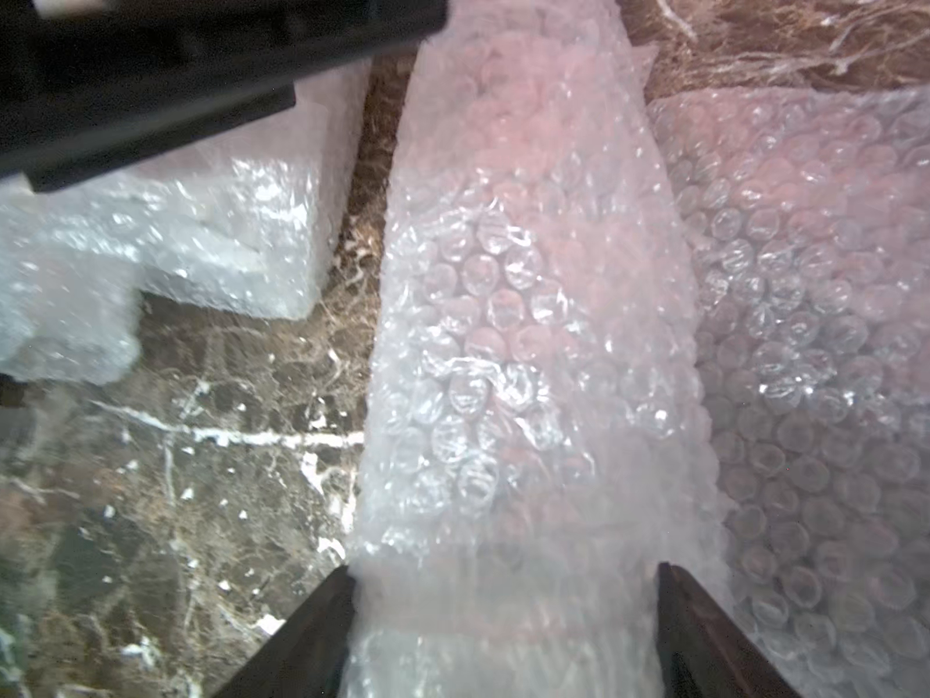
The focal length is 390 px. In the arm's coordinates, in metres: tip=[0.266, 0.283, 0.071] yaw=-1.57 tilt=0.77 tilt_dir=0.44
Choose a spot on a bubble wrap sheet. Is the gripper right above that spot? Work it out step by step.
Bubble wrap sheet: pixel (873, 214)
Going straight down, the gripper lands at: (559, 540)
Offset right in the picture ≈ 0.103 m
Offset up in the picture ≈ 0.097 m
Picture right, in the arm's axes = (cos(yaw), sin(yaw)) = (cos(-1.57), sin(-1.57)) = (0.001, -1.000)
Picture up, in the arm's axes = (-sin(yaw), cos(yaw)) = (1.000, 0.001)
Move = offset right × picture right + offset up × picture up = 0.103 × (0.001, -1.000) + 0.097 × (1.000, 0.001) = (0.097, -0.103) m
New position = tip + move = (0.266, 0.283) + (0.097, -0.103) = (0.363, 0.180) m
Length of the move = √(0.097² + (-0.103)²) = 0.141 m
Lined up (within 0.02 m)? 0.141 ≥ 0.02, so no
